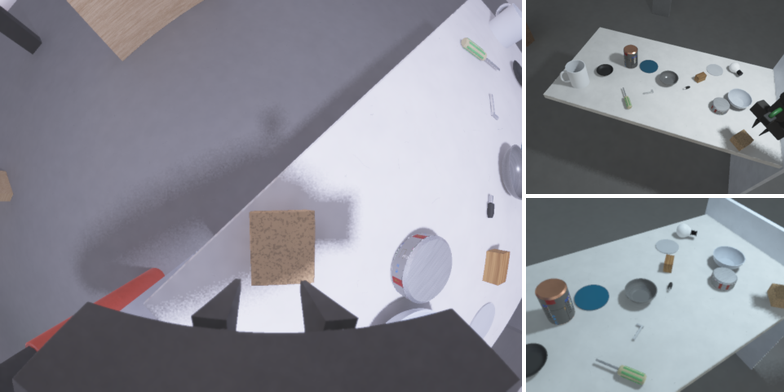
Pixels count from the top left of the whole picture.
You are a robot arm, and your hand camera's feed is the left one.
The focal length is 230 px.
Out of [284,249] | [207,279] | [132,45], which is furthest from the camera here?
[132,45]

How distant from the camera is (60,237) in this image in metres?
0.865

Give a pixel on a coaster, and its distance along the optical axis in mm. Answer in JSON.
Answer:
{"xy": [484, 319], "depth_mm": 239}

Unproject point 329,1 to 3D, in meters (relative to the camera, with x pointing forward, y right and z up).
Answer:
(0.928, 0.385, 1.082)

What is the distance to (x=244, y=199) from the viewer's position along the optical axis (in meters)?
0.885

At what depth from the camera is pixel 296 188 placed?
24.6cm

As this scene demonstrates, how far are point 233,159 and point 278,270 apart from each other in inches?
28.71

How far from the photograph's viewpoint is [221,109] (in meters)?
0.896

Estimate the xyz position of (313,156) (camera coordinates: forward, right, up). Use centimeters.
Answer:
(24.7, 5.8, 4.4)

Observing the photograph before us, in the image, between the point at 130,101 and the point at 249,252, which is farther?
the point at 130,101

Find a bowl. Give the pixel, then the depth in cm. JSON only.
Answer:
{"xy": [515, 171], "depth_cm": 24.6}

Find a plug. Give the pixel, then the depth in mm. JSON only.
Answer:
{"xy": [490, 207], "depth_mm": 239}

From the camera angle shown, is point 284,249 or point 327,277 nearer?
point 284,249

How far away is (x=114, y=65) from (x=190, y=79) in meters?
0.483

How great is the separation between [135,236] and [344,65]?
1.214 m

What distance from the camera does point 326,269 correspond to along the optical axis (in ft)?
0.798

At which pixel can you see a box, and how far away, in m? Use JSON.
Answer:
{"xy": [282, 247], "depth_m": 0.204}

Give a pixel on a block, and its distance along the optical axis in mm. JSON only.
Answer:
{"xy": [496, 266], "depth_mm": 219}

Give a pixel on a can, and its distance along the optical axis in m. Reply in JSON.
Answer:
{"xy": [421, 267], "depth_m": 0.210}

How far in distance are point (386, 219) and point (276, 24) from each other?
1.103m

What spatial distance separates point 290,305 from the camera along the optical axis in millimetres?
241

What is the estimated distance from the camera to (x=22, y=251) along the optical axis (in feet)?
2.802

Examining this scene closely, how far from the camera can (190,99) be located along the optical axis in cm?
89.6
